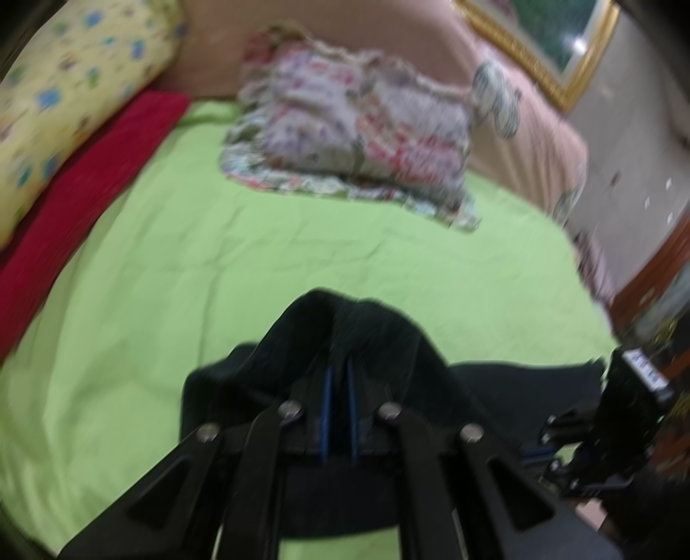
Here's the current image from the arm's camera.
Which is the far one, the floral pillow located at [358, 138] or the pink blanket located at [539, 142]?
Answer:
the pink blanket
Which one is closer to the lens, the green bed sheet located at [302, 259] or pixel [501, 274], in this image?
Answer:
the green bed sheet located at [302, 259]
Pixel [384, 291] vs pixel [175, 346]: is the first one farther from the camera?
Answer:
yes
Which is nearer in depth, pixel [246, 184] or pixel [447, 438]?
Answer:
pixel [447, 438]
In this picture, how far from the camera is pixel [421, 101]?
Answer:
35.2cm
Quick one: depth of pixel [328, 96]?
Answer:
32.0cm
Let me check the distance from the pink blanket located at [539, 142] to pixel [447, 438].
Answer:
88.0cm
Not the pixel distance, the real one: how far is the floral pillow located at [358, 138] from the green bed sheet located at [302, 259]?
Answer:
21.0cm
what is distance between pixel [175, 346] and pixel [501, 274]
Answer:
52.3cm
